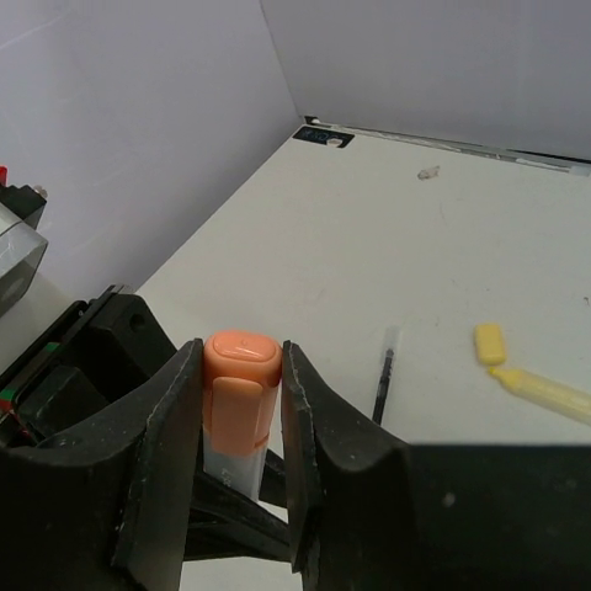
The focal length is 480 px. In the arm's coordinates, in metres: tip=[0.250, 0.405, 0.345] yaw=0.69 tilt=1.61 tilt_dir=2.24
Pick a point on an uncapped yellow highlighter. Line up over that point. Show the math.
Uncapped yellow highlighter: pixel (553, 394)
Spot straight below the gripper: (243, 356)
Gap right in the image ~ 0.157 m
Gap up in the image ~ 0.129 m (measured in the arm's xy plane; from this camera angle, the point appears below the landing spot)
Image right, in the arm's axes = (cos(yaw), sin(yaw)) = (cos(0.69), sin(0.69)) = (0.771, 0.637)
Image up, in the arm's axes = (-sin(yaw), cos(yaw)) = (-0.637, 0.771)
Move = gap right * image right + gap up * image up = 0.157 * (0.771, 0.637) + 0.129 * (-0.637, 0.771) = (0.039, 0.199) m
Goal = tip + move = (0.250, 0.405) + (0.039, 0.199) = (0.289, 0.604) m
Distance to move = sqrt(0.039**2 + 0.199**2) = 0.203 m
Lined up before the move (within 0.02 m)? 0.203 >= 0.02, so no
